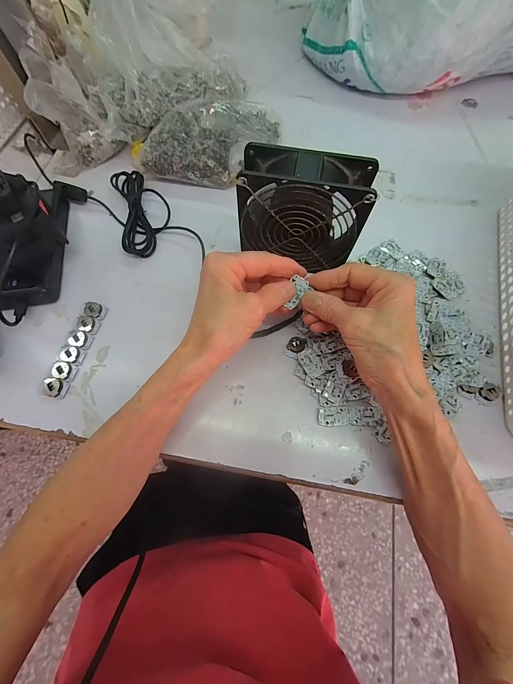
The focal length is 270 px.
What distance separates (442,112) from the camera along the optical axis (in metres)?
0.44

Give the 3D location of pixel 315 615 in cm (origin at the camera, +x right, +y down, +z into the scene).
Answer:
(6.7, 31.4, 31.3)

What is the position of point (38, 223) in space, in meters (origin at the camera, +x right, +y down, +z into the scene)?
(-0.222, -0.121, 0.277)

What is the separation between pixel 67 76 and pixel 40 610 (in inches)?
20.98

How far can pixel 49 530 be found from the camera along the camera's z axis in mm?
202

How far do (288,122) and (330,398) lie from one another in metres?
0.42

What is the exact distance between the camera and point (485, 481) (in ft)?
0.83

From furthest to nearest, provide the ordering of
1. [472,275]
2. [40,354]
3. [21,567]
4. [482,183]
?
[482,183]
[472,275]
[40,354]
[21,567]

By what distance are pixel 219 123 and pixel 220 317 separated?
0.31 metres

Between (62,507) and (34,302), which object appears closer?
(62,507)

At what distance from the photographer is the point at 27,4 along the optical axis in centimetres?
30.8

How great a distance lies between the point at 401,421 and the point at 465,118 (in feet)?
1.73

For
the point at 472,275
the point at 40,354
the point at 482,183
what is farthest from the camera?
the point at 482,183

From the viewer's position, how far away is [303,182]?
0.22m

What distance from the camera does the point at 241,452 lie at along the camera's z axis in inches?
10.27

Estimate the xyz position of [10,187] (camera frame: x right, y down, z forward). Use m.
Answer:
(-0.244, -0.153, 0.270)

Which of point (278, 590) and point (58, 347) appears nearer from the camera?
point (58, 347)

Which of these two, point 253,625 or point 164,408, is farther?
point 253,625

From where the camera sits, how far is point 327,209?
0.782 ft

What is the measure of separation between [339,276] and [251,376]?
5.12 inches

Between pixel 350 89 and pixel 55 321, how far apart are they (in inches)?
22.30

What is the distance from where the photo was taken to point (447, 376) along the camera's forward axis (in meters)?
0.27

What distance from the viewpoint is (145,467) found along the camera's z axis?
0.769 ft
